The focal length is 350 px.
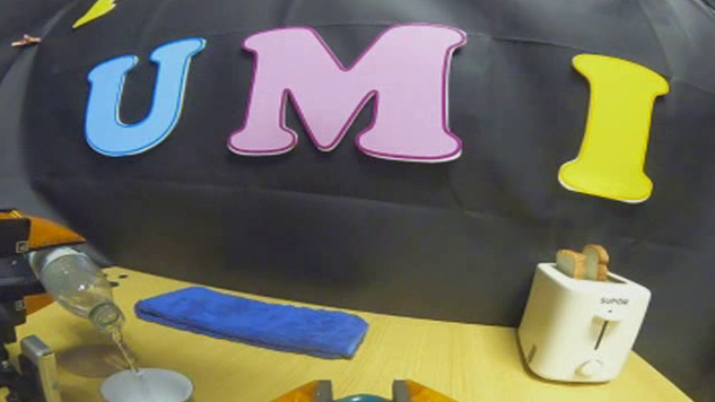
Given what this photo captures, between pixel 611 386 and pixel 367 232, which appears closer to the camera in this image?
pixel 611 386

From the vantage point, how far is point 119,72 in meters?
0.579

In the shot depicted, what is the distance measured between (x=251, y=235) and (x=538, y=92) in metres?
0.550

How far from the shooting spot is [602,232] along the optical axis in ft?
1.461

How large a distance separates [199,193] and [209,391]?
0.422m

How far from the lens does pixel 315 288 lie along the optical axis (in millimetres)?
570

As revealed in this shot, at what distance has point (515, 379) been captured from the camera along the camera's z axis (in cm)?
32.1

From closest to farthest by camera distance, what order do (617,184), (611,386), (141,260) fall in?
(611,386) → (617,184) → (141,260)

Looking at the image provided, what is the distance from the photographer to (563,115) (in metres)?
0.441

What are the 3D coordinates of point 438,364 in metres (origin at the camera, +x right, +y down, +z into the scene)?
(0.102, 0.223, 0.368)

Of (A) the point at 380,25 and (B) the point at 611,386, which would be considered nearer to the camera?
(B) the point at 611,386

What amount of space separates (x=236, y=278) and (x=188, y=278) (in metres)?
0.130

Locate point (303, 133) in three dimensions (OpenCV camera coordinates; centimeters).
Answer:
(-8.4, -12.4, 53.0)

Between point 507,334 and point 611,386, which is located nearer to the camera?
point 611,386

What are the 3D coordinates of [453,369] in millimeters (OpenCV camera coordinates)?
(119, 225, 354)

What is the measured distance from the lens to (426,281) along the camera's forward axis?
0.528 m

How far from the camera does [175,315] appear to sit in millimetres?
423

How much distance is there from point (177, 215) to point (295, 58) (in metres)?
0.397

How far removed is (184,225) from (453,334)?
53.9cm

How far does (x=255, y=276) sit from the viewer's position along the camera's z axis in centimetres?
59.0

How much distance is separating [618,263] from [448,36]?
502 millimetres

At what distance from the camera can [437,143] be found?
19.22 inches

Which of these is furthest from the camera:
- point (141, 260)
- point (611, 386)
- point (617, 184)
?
point (141, 260)
